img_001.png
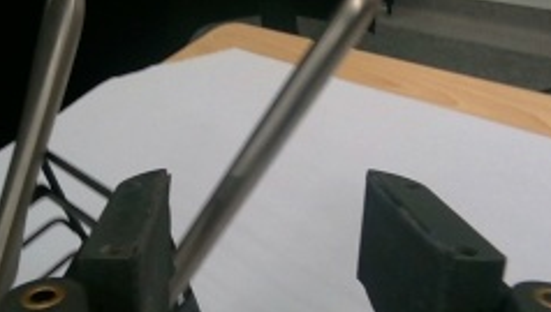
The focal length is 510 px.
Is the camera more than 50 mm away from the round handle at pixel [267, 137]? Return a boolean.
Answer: true
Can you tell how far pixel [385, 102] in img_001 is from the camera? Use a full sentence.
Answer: Seen from the camera, pixel [385, 102] in img_001 lies at a depth of 405 mm.
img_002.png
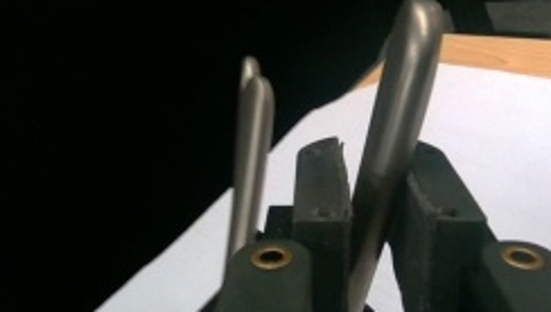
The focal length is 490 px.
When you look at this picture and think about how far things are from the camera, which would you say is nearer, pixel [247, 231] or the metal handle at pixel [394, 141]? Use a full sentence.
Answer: Between pixel [247, 231] and the metal handle at pixel [394, 141], the lens is nearest to the metal handle at pixel [394, 141].
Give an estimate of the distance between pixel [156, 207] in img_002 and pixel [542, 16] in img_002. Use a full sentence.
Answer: Pixel [156, 207] in img_002 and pixel [542, 16] in img_002 are 1372 mm apart.
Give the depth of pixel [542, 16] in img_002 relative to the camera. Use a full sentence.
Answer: In camera coordinates, pixel [542, 16] in img_002 has a depth of 1567 mm.
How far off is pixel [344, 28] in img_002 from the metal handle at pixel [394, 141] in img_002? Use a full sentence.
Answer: As the crow flies, the metal handle at pixel [394, 141] in img_002 to pixel [344, 28] in img_002 is 1392 mm.
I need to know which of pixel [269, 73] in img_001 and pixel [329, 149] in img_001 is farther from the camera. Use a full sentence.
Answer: Comparing how far pixel [269, 73] in img_001 and pixel [329, 149] in img_001 are from the camera, the farther is pixel [269, 73] in img_001.
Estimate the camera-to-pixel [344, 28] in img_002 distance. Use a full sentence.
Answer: Pixel [344, 28] in img_002 lies at roughly 1416 mm from the camera.
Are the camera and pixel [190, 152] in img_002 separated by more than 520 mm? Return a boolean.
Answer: true
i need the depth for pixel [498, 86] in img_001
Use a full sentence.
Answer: Along the camera's viewing axis, pixel [498, 86] in img_001 is 433 mm out.
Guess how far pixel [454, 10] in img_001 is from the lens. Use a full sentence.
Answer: Along the camera's viewing axis, pixel [454, 10] in img_001 is 1814 mm out.
